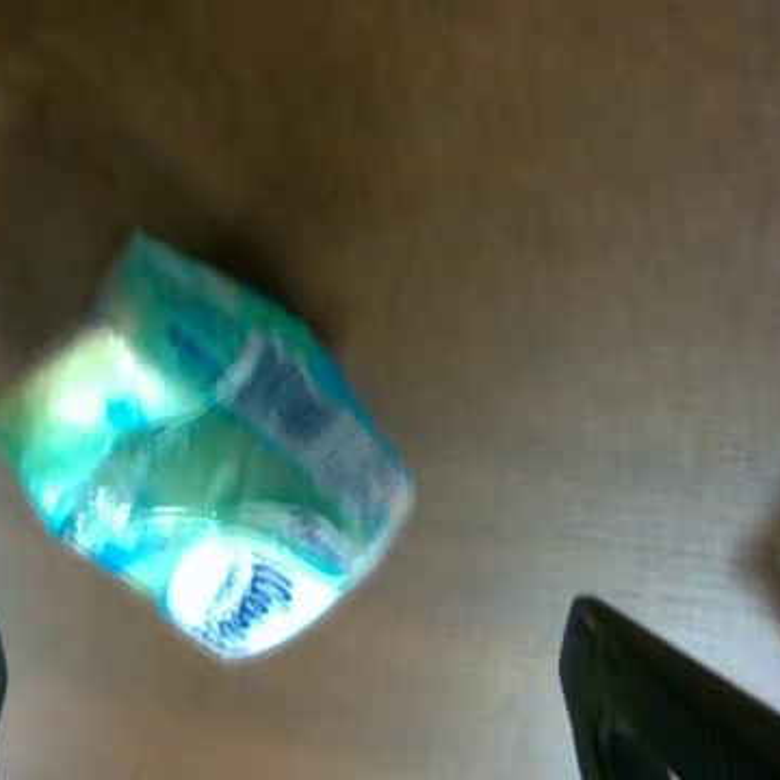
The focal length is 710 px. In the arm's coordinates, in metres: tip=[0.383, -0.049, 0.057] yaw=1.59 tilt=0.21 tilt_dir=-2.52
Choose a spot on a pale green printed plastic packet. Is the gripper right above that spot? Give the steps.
Pale green printed plastic packet: pixel (187, 436)
Going straight down, the gripper lands at: (293, 583)
Offset right in the image ≈ -0.018 m
Offset up in the image ≈ 0.022 m
Image right, in the arm's axes = (cos(yaw), sin(yaw)) = (cos(1.59), sin(1.59)) = (-0.019, 1.000)
Image up, in the arm's axes = (-sin(yaw), cos(yaw)) = (-1.000, -0.019)
Move = offset right × image right + offset up × image up = -0.018 × (-0.019, 1.000) + 0.022 × (-1.000, -0.019) = (-0.022, -0.018) m
Target = tip + move = (0.383, -0.049) + (-0.022, -0.018) = (0.361, -0.067) m
Length of the move = √((-0.022)² + (-0.018)²) = 0.028 m
Lined up (within 0.02 m)? 0.028 ≥ 0.02, so no
